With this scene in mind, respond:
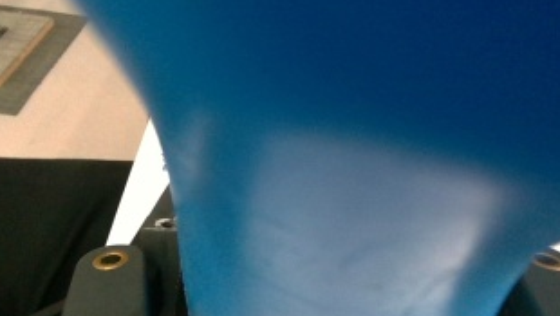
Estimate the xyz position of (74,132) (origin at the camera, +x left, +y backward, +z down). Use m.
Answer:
(0.595, -1.114, -0.073)

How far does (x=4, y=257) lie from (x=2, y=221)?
0.03 m

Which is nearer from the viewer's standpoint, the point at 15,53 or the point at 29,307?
the point at 29,307

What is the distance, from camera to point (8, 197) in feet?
1.16

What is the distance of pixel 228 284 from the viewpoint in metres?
0.07

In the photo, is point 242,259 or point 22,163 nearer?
point 242,259

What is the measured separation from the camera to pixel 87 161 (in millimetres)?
421

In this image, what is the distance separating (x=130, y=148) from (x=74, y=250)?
789 mm

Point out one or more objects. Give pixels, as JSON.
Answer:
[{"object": "blue bottle", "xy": [354, 161]}]

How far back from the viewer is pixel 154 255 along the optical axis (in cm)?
8.2

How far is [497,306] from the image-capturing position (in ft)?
0.23

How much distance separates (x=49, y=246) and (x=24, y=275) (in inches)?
1.19

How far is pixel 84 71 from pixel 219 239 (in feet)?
4.73

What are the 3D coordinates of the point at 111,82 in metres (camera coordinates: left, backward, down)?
(0.561, -1.286, -0.251)

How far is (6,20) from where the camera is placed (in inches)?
56.53

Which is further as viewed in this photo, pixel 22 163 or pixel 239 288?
pixel 22 163

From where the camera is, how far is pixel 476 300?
6.4 cm

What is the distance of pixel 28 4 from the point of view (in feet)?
5.07
